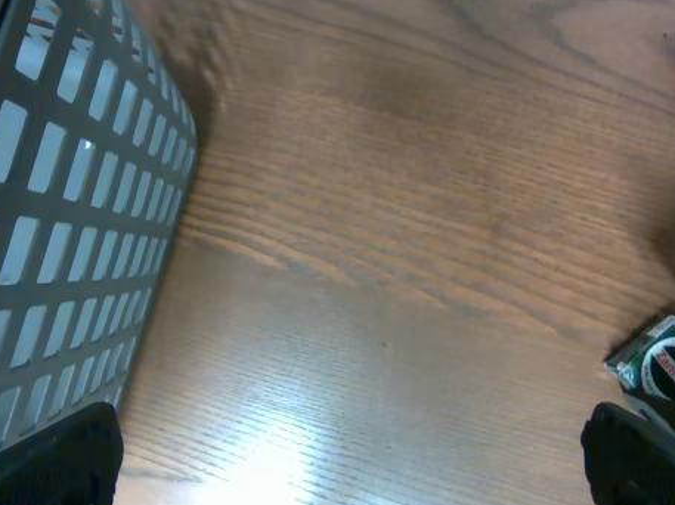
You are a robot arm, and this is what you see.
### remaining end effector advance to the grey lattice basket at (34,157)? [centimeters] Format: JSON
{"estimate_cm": 10.4}

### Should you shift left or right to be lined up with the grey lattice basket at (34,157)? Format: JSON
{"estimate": "left"}

